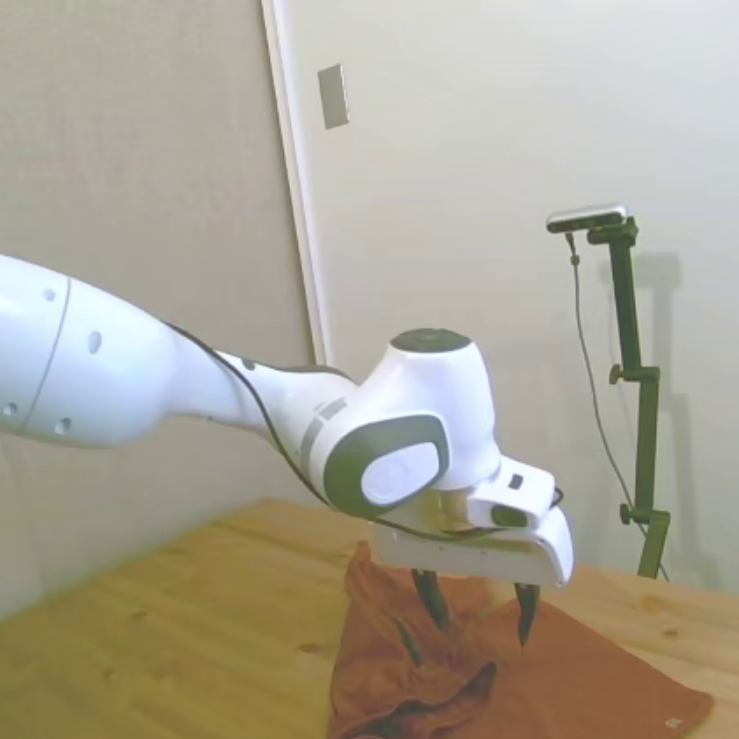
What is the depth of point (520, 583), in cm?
67.8
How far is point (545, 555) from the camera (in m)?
0.64
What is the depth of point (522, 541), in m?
0.65
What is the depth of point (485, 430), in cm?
59.7
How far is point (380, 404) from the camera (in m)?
0.56
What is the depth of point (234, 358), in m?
0.60
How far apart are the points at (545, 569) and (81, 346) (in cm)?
44.8
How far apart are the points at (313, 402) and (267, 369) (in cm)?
5.4
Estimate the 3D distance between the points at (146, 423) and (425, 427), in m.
0.22
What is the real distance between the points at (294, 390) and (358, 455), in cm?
12.3
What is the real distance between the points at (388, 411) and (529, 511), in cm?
15.9
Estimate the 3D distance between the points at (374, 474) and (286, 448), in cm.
12.3
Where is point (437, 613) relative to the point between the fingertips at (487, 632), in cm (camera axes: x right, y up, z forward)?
-5.3, 2.1, 0.1
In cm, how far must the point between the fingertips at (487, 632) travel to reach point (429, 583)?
8.8
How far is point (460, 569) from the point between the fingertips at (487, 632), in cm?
10.4
